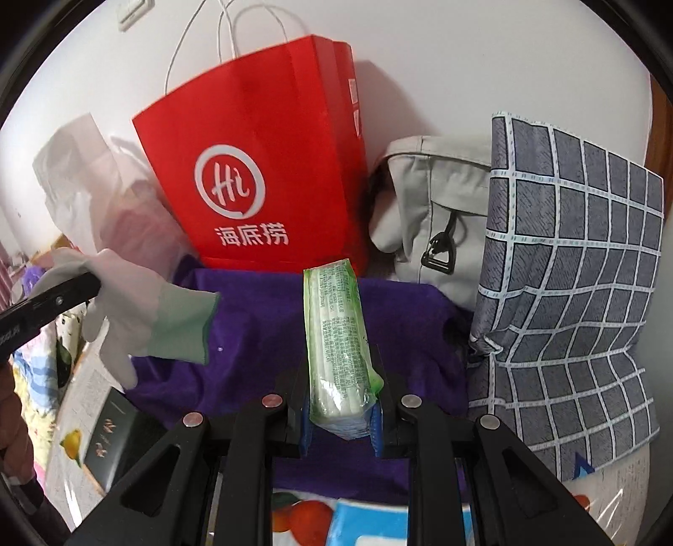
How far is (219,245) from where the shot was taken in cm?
29.8

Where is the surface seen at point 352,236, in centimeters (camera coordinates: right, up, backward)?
(1.0, 5.0, -25.9)

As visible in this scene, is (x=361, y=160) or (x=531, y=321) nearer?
(x=531, y=321)

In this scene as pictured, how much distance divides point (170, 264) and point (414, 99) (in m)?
0.395

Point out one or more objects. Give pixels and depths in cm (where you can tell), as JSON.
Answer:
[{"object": "grey bag", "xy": [442, 219], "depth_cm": 22.1}, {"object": "green tissue pack", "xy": [337, 345], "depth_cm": 9.7}, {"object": "dark box", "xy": [109, 441]}]

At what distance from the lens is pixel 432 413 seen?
0.071m

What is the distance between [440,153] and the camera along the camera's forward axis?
181 millimetres

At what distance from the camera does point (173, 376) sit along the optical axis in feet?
0.808

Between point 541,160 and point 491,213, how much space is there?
57 millimetres

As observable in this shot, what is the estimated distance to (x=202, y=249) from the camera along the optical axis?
1.038 feet

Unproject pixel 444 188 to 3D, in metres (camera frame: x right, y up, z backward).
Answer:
(0.089, 0.084, -0.201)

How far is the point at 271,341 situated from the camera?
27.6 centimetres

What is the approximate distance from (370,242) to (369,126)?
147 mm

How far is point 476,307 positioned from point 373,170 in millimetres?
181

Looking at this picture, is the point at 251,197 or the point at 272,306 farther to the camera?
the point at 272,306

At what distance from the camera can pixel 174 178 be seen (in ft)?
0.755

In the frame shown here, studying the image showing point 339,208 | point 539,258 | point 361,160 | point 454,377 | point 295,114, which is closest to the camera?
point 539,258

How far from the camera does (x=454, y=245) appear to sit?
0.740 ft
